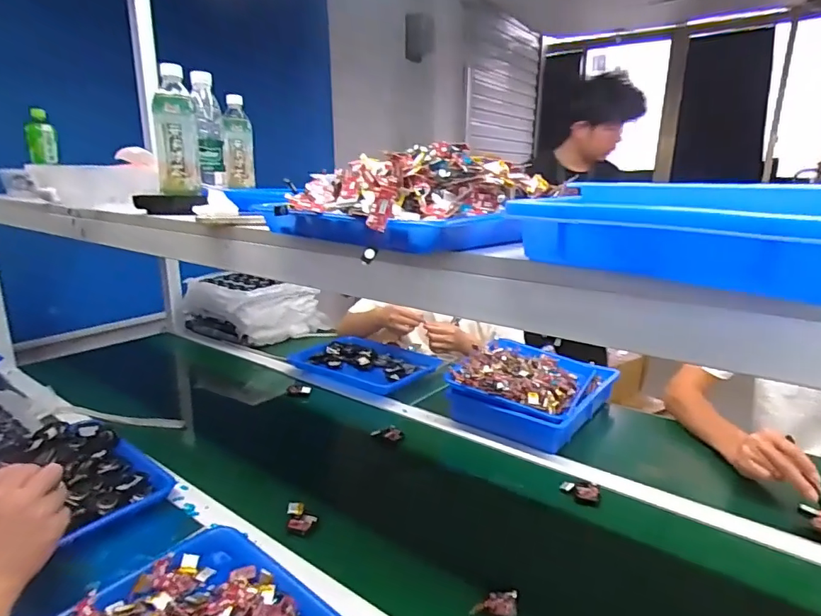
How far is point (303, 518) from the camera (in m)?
0.705
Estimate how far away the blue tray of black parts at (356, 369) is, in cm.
121.0
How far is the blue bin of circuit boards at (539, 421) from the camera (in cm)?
101.9
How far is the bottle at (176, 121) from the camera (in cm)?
75.7
